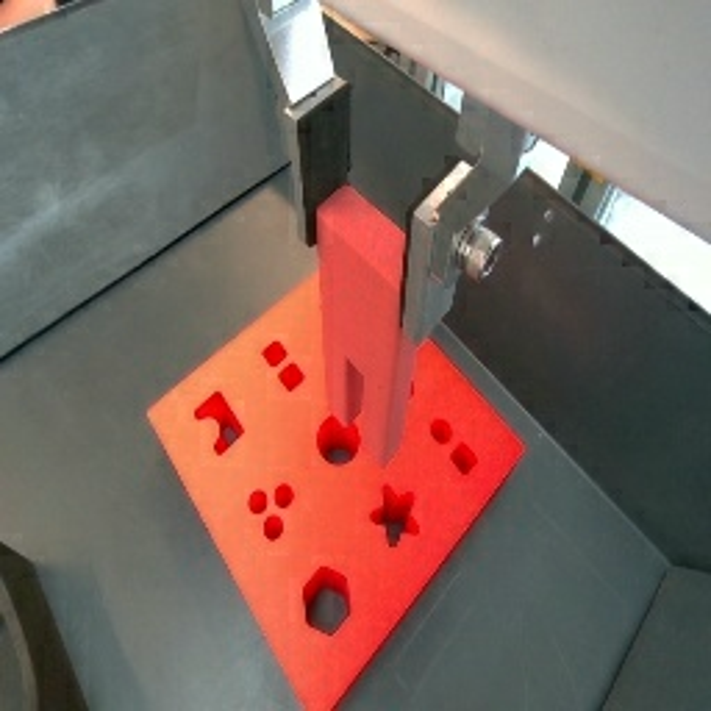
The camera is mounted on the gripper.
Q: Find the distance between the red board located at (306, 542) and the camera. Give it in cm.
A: 32.3 cm
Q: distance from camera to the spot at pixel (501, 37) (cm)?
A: 7.0 cm
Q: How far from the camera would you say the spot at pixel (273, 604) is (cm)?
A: 30.4 cm
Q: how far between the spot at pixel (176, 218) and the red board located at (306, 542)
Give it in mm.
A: 347 mm
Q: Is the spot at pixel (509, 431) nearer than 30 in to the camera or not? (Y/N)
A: Y
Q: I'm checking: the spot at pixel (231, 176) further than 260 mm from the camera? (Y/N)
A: Y
